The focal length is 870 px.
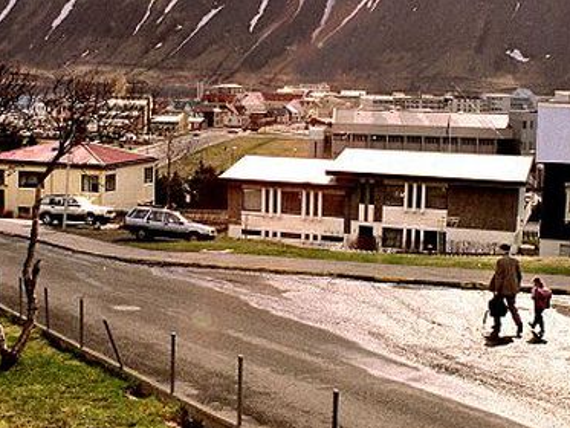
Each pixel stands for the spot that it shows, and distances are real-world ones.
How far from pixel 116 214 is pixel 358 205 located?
16.0 metres

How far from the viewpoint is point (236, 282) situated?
29.3 metres

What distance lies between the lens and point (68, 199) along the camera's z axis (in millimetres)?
48379

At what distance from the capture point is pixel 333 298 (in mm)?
26256

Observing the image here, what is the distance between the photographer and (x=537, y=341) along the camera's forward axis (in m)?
20.7

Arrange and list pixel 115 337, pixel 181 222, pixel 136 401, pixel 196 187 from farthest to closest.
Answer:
1. pixel 196 187
2. pixel 181 222
3. pixel 115 337
4. pixel 136 401

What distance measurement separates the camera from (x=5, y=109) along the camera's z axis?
21.5 meters

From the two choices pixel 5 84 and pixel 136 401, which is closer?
pixel 136 401

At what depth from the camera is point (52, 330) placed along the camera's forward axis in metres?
20.6

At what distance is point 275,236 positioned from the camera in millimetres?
47506

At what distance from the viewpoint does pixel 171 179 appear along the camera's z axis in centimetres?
6162

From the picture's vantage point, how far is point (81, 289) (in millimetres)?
26927

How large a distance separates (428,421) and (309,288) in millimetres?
13433

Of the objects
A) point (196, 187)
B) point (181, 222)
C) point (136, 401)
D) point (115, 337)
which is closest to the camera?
point (136, 401)

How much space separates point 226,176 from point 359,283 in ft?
66.1

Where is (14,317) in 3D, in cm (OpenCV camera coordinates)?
(-685, 262, 2177)

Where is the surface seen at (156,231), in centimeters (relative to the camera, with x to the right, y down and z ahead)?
(-617, 85, 4150)

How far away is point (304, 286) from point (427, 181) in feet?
56.1

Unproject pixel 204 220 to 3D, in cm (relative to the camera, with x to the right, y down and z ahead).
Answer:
(-510, 43, 5438)

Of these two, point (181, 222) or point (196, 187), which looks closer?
point (181, 222)

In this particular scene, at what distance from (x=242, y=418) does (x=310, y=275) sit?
15955mm

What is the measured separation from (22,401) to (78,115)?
7333 mm

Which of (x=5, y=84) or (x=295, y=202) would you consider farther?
(x=295, y=202)
